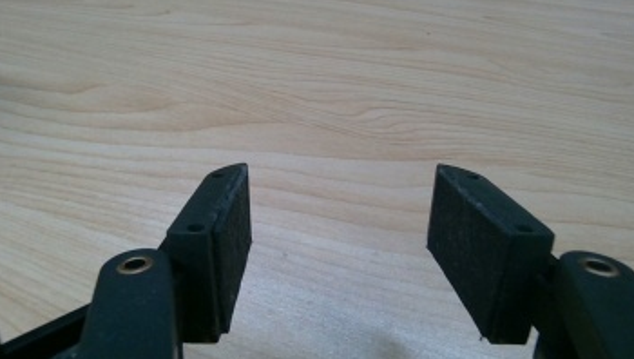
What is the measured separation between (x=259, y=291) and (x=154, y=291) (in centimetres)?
8.3

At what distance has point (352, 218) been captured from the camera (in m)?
0.164

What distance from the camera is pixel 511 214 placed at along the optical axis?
0.252 feet

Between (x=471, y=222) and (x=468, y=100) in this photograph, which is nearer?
(x=471, y=222)

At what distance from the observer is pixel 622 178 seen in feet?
0.598

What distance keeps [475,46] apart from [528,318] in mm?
229

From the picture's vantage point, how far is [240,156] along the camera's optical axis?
188mm

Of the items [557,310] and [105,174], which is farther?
[105,174]

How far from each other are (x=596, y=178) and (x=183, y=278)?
7.44 inches

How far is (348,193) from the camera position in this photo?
173 millimetres

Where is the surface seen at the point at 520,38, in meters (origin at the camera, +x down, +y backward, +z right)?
(-0.096, -0.270, 0.139)

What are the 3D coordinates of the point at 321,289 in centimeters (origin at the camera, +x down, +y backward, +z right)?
(4.0, -14.2, 0.2)

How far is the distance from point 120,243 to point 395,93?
0.524 ft

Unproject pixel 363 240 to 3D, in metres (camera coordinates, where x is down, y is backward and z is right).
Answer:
(0.024, -0.157, 0.018)

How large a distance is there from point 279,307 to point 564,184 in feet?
0.454

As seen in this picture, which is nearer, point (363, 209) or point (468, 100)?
point (363, 209)

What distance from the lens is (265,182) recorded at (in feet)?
0.581

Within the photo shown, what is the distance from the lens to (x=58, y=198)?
169 millimetres

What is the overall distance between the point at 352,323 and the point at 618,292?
8.6 cm

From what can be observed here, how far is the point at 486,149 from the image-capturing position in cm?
19.4

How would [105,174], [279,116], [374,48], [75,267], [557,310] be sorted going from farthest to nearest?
[374,48] → [279,116] → [105,174] → [75,267] → [557,310]

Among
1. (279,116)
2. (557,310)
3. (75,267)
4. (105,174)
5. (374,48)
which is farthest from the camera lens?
(374,48)

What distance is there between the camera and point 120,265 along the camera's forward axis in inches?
2.66
